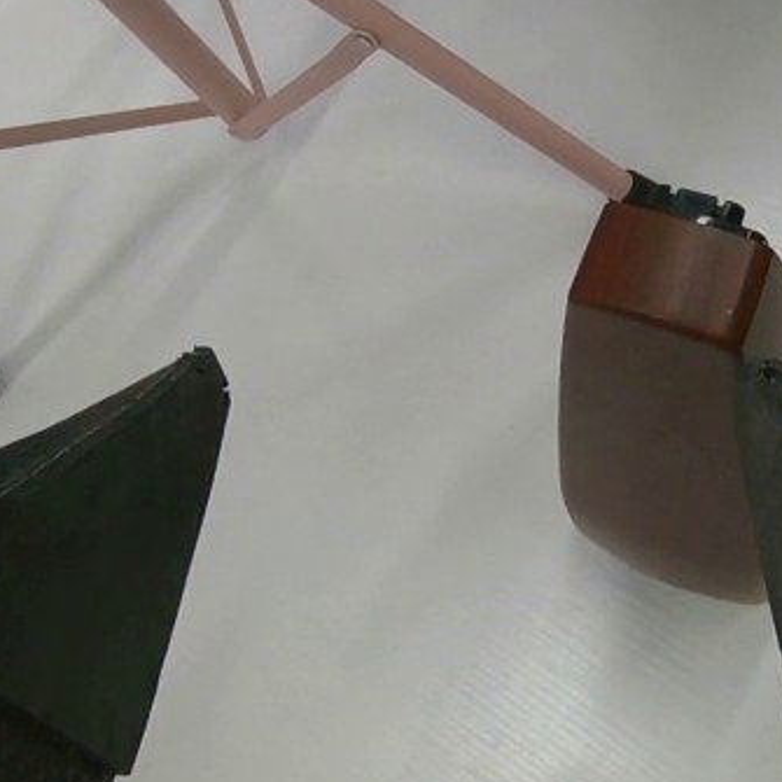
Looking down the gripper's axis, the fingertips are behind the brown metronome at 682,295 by 0.04m.
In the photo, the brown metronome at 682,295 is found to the right of the gripper.
